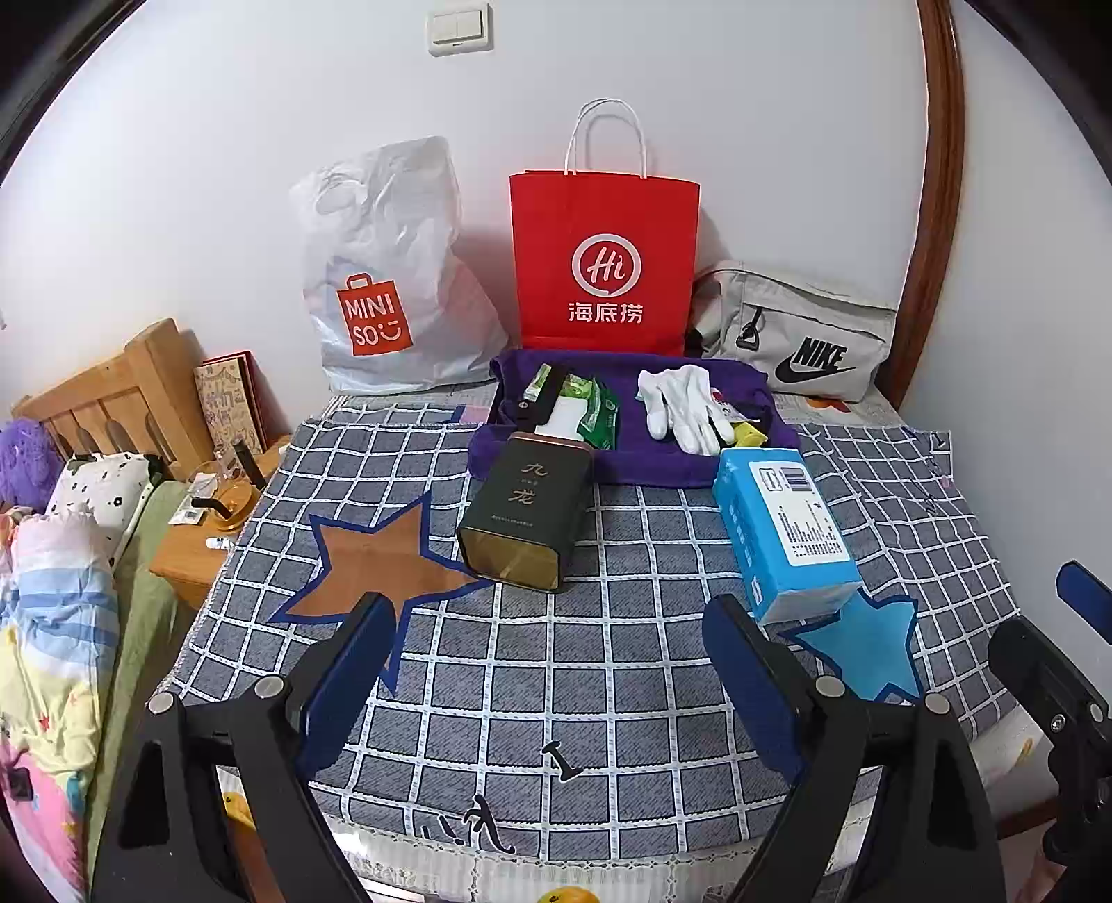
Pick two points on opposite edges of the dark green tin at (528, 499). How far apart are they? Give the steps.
True size ~ 13.1 cm
Edge pixels: (501, 581), (550, 437)
Apparent size = sqrt((550 - 501)**2 + (581 - 437)**2) = 152 px
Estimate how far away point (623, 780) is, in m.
0.227
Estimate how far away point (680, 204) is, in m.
0.416
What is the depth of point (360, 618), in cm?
9.2
